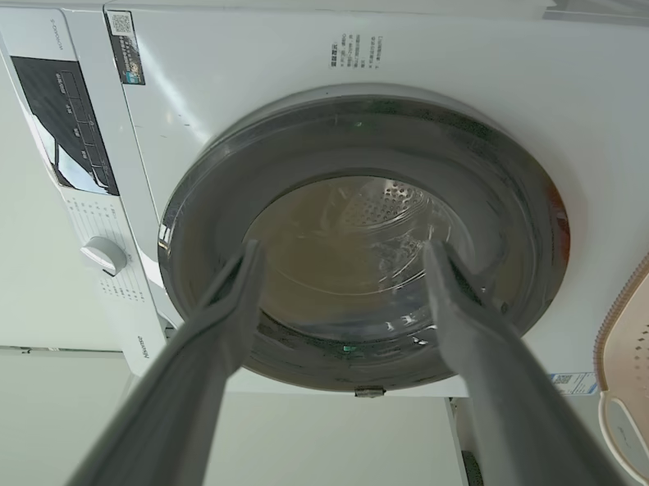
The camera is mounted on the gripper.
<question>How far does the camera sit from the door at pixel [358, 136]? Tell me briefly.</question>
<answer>The distance from the camera to the door at pixel [358, 136] is 37.4 cm.</answer>
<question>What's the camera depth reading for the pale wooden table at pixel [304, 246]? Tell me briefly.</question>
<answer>I don't see the pale wooden table anywhere in the frame.</answer>
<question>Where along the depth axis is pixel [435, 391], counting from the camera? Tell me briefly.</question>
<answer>The distance from the camera to pixel [435, 391] is 71.9 cm.</answer>
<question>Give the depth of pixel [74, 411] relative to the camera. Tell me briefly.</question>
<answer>Relative to the camera, pixel [74, 411] sits at a depth of 150.6 cm.</answer>
